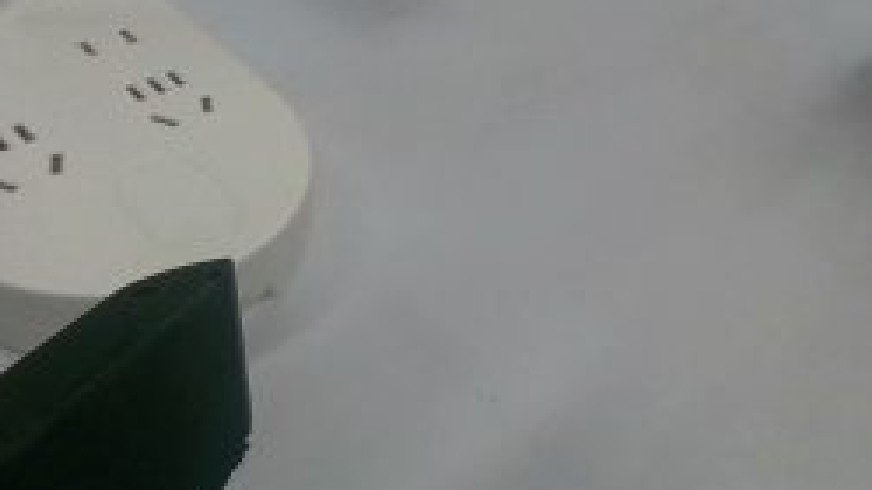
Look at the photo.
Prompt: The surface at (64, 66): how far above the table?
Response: About 3.1 cm.

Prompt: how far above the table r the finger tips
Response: About 10.8 cm.

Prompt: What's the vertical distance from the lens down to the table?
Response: About 18.9 cm.

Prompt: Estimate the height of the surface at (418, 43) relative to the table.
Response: About 0.0 cm.

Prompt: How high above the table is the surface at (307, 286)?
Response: About 0.0 cm.

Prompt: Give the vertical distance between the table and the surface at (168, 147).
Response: About 3.1 cm.

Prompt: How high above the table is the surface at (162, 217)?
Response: About 3.0 cm.

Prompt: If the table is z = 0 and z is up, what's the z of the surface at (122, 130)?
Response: About 3.1 cm.

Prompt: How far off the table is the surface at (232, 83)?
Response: About 3.0 cm.

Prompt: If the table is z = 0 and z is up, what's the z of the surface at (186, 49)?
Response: About 3.1 cm.

